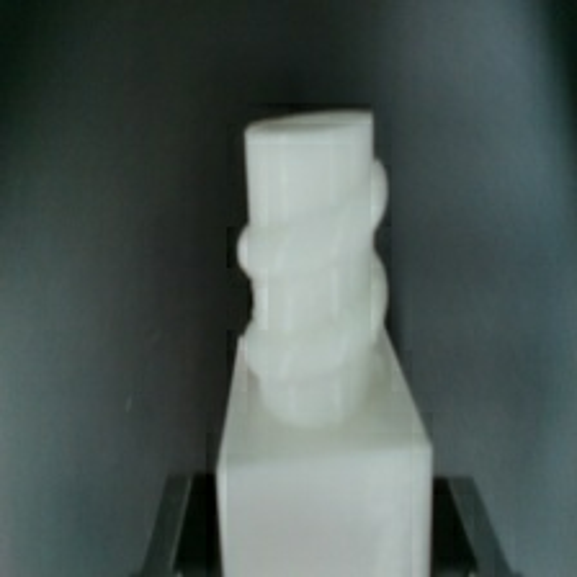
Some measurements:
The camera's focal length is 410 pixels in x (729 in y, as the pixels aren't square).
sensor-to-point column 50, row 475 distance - 96mm.
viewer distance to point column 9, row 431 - 94mm.
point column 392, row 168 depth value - 86mm.
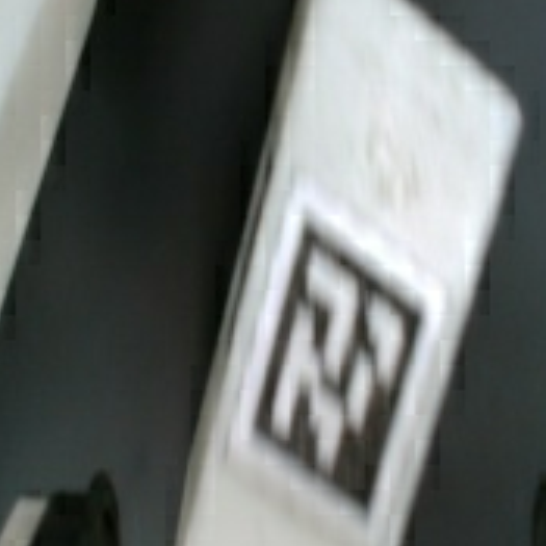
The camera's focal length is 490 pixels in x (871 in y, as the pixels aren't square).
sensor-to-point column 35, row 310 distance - 103mm.
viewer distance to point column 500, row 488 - 112mm.
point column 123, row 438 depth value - 108mm.
